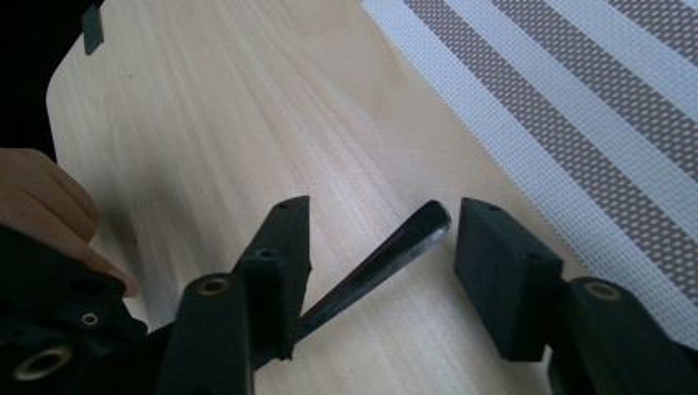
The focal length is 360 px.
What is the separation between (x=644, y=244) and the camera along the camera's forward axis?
0.346ft

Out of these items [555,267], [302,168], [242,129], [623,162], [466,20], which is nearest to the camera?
[555,267]

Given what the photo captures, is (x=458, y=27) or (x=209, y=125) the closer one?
(x=458, y=27)

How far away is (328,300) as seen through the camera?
10.5 centimetres

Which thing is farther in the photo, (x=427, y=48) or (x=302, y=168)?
(x=302, y=168)

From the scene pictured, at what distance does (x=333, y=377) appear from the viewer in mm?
148

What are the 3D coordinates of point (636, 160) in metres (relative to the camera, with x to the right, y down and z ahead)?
(0.089, -0.011, 0.109)

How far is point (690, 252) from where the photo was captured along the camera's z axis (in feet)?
0.330

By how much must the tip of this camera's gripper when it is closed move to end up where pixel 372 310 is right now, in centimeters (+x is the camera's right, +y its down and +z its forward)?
(0.1, 3.9, 3.1)

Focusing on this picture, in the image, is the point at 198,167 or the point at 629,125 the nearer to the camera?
the point at 629,125

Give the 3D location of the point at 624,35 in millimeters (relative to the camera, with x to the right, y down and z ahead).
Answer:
(90, -53, 116)

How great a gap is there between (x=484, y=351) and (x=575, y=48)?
0.109m

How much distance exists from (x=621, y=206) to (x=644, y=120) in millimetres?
28

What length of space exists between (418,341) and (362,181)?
67mm

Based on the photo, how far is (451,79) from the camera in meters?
0.142

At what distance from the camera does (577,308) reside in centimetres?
6.2

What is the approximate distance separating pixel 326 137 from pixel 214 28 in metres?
0.120

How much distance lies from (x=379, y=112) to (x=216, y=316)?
117 millimetres

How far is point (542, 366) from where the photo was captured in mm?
99

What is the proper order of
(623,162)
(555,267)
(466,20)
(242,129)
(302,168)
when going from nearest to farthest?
(555,267) < (623,162) < (466,20) < (302,168) < (242,129)

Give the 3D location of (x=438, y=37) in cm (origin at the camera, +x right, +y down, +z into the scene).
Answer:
(3.7, -6.6, 14.8)

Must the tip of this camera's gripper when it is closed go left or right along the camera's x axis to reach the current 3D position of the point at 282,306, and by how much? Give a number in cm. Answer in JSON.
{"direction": "left", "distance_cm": 2.3}

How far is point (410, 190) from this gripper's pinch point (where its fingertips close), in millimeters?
36

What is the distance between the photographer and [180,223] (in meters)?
0.210

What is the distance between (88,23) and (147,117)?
145mm

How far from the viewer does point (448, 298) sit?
0.427 feet

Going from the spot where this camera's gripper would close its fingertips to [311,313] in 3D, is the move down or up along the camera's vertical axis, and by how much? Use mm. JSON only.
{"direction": "down", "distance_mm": 33}
